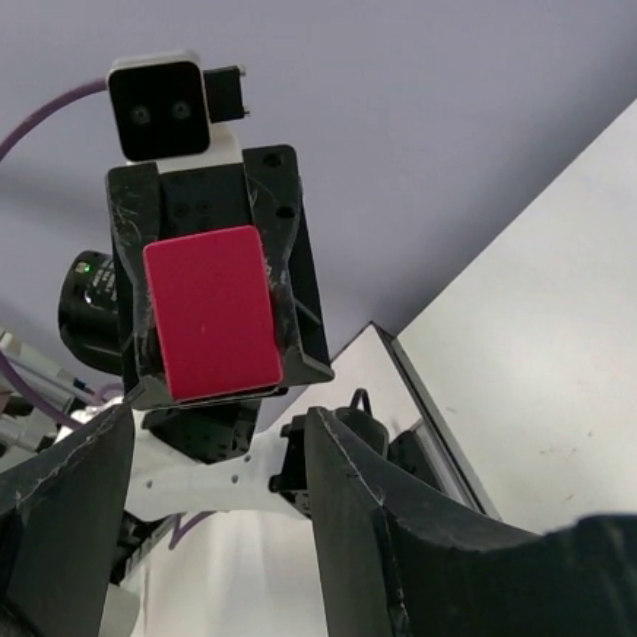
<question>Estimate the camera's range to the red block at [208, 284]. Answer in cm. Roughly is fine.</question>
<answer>15 cm</answer>
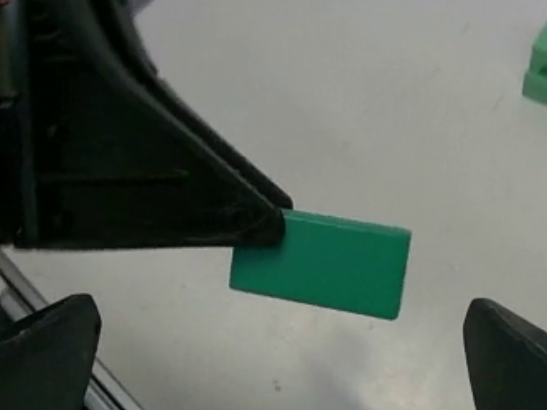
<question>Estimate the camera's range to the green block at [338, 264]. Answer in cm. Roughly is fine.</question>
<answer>22 cm</answer>
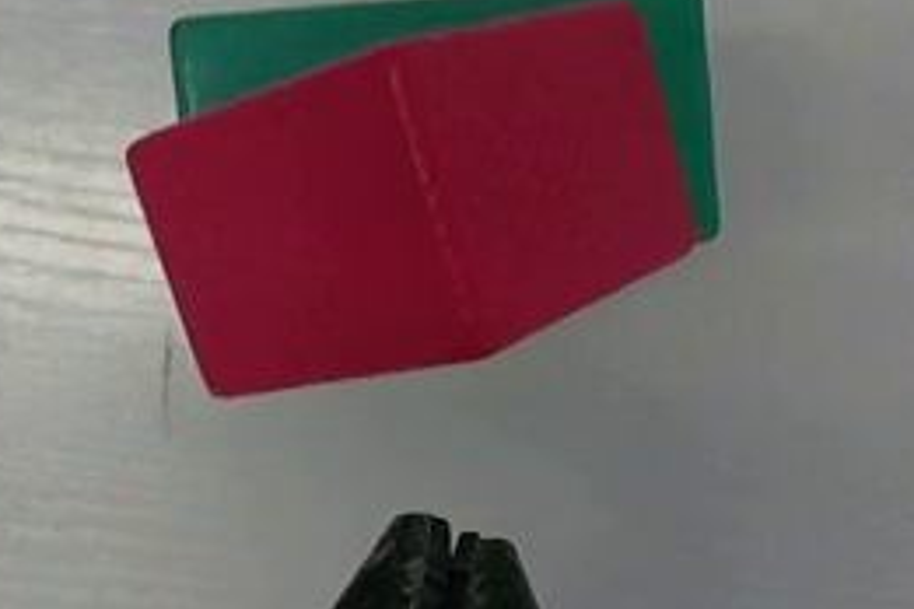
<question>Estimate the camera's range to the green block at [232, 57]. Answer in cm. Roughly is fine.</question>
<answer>15 cm</answer>
